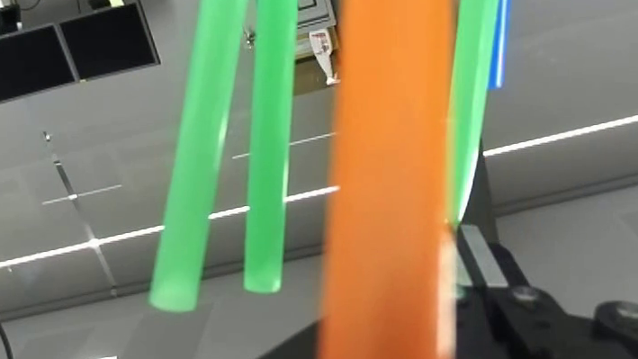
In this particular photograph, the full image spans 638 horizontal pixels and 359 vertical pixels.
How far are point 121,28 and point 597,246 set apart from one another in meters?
2.807

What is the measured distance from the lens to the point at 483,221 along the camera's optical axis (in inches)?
136.07

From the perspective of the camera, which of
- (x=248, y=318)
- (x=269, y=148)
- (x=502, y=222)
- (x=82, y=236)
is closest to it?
(x=269, y=148)

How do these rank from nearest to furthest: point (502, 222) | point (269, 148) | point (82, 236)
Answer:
point (269, 148)
point (502, 222)
point (82, 236)

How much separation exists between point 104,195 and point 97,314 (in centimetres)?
77.8

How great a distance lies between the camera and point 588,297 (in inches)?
111.31

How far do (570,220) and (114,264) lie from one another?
9.730 ft

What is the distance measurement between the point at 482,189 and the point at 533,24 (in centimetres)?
98.3

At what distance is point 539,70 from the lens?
3.571m

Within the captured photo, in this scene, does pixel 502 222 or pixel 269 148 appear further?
pixel 502 222

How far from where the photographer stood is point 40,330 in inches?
159.56

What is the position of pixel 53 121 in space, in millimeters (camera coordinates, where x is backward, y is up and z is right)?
(-3883, 358, -1652)

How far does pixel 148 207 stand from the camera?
13.339 feet

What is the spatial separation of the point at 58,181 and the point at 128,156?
525 millimetres

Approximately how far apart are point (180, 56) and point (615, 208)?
8.775ft

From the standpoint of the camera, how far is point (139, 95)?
377.1cm

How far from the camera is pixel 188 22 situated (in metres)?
3.558

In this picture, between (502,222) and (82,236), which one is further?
(82,236)

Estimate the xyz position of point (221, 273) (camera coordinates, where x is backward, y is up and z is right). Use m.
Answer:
(-4.121, -0.633, -0.647)

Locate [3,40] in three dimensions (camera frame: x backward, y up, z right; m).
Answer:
(-3.491, 0.773, -1.760)

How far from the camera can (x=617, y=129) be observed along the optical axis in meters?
3.654

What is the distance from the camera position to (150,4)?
354.0 cm

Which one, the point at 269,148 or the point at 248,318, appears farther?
the point at 248,318
